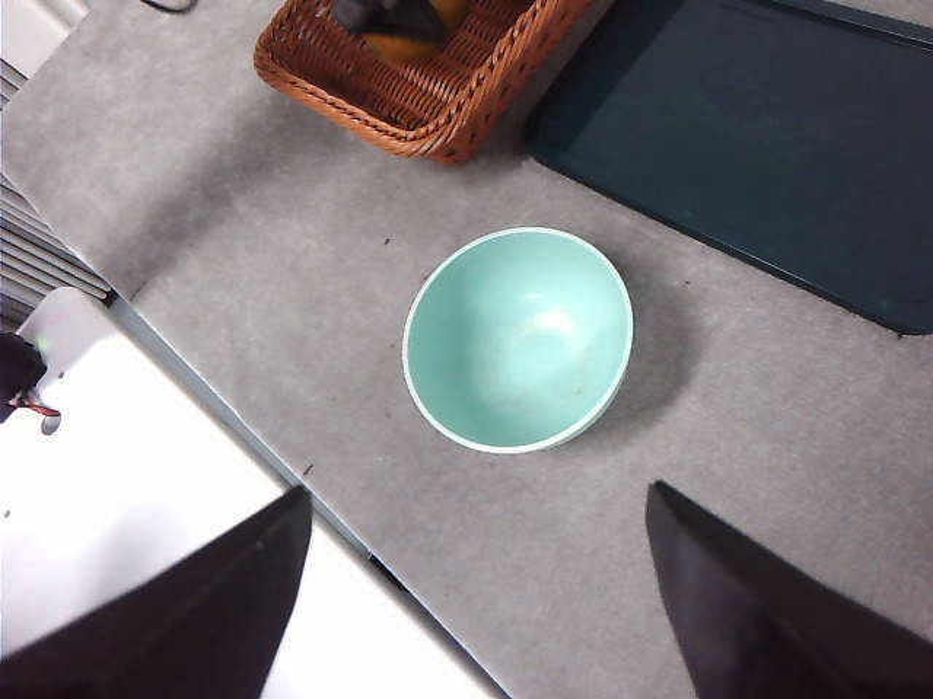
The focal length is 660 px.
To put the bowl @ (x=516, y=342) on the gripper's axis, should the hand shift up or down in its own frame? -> down
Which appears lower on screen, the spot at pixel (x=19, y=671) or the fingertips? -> the spot at pixel (x=19, y=671)
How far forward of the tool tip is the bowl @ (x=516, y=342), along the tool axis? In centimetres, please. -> about 25.2 centimetres
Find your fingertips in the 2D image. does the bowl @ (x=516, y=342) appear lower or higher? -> higher
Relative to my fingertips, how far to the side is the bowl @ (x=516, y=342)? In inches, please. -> right 0.9 inches
